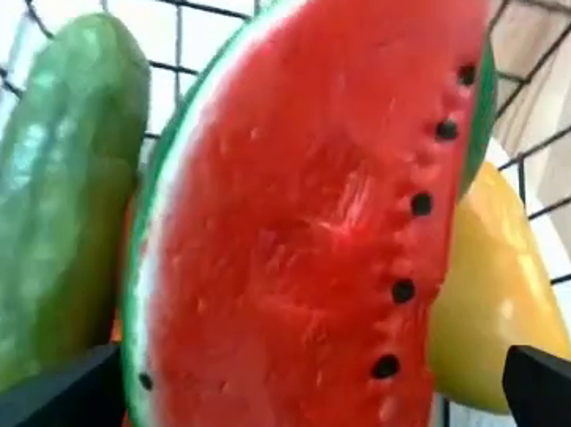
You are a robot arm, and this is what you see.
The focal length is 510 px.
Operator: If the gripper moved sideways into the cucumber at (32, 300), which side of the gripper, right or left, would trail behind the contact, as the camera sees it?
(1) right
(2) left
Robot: (1)
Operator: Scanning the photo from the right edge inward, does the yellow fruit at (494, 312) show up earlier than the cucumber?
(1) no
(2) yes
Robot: (2)
